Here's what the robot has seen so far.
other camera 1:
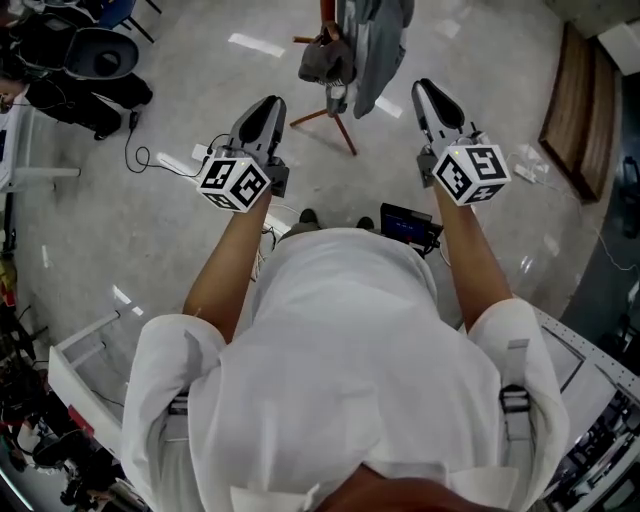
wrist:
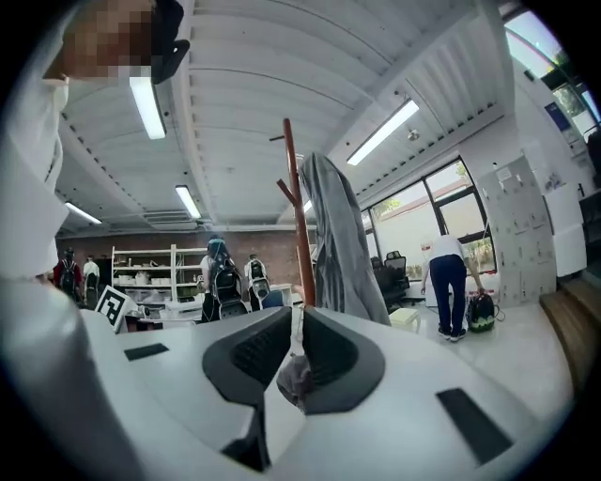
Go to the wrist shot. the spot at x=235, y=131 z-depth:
152cm
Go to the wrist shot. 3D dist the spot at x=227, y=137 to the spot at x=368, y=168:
269cm
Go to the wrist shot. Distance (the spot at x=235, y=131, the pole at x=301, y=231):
200cm
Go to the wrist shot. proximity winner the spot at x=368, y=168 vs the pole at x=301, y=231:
the pole at x=301, y=231
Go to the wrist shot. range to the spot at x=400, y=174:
265cm
